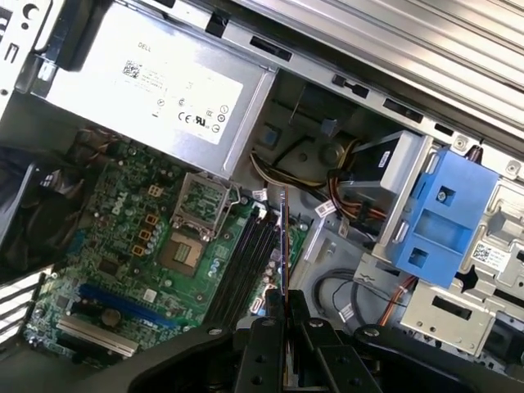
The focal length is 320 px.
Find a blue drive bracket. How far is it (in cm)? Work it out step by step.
Location: (435, 231)
Endpoints: (415, 275), (467, 160)
Span in the image = sqrt((467 - 415)**2 + (275 - 160)**2) = 126 px
Real span ~ 8.1 cm
Distance from the camera = focal length * real span / span in the image = 320 * 8.1 / 126 = 20.6 cm
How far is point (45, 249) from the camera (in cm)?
26.7
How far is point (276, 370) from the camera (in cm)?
8.3
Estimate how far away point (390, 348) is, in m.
0.096
